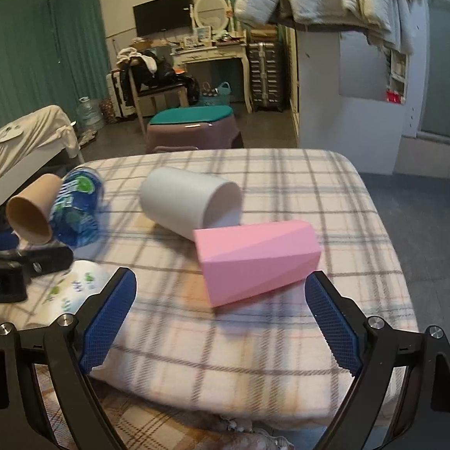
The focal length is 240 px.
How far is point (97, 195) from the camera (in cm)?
29.7
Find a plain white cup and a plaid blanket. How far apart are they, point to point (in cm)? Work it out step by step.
Plain white cup: pixel (183, 202), depth ≈ 22.1 cm
Plaid blanket: pixel (257, 358), depth ≈ 15.3 cm
Gap across the image ≈ 13.4 cm
Depth gap = 22.1 − 15.3 = 6.8 cm
Straight-line distance = √(gap across the image² + depth gap²) = √(13.4² + 6.8²) = 15.0 cm
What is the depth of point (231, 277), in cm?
16.4
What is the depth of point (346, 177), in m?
0.321
